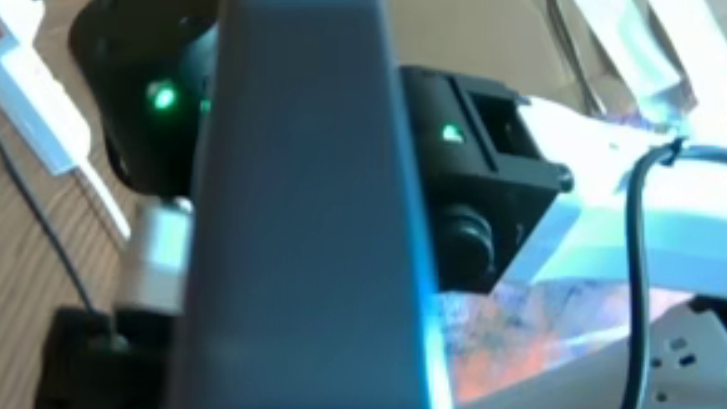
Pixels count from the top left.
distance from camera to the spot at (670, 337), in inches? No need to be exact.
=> Approximately 17 inches.
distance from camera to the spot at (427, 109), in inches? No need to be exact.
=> Approximately 11 inches.
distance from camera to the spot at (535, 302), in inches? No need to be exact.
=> Approximately 43 inches.
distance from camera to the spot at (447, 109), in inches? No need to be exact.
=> Approximately 12 inches.
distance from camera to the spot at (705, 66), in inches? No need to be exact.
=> Approximately 38 inches.
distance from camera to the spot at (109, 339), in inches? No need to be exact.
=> Approximately 9 inches.
